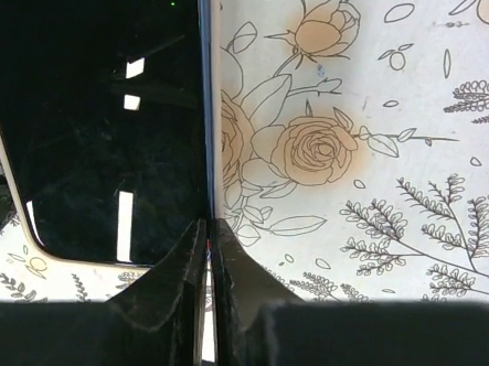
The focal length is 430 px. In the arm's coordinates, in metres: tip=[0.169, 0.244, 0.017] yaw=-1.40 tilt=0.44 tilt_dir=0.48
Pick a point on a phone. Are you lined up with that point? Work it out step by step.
Phone: at (85, 19)
Going straight down, the gripper lands at: (205, 231)
Offset right in the image ~ -0.035 m
Offset up in the image ~ 0.069 m
Image right, in the arm's axes = (cos(yaw), sin(yaw)) = (cos(-1.40), sin(-1.40)) = (0.170, -0.985)
Image up, in the arm's axes = (-sin(yaw), cos(yaw)) = (0.985, 0.170)
Move = offset right * image right + offset up * image up = -0.035 * (0.170, -0.985) + 0.069 * (0.985, 0.170) = (0.062, 0.046) m
Target = tip + move = (0.169, 0.244) + (0.062, 0.046) = (0.231, 0.290) m
Length of the move = sqrt(0.062**2 + 0.046**2) = 0.077 m
Lined up (within 0.02 m)? 0.077 >= 0.02, so no
